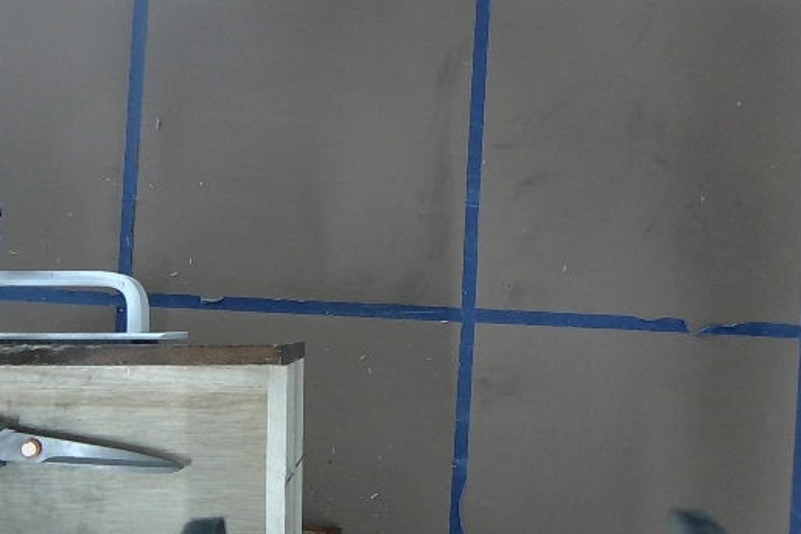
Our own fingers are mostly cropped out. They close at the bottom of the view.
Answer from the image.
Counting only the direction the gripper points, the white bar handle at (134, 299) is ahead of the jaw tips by 11.6 inches.
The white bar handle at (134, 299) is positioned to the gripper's left.
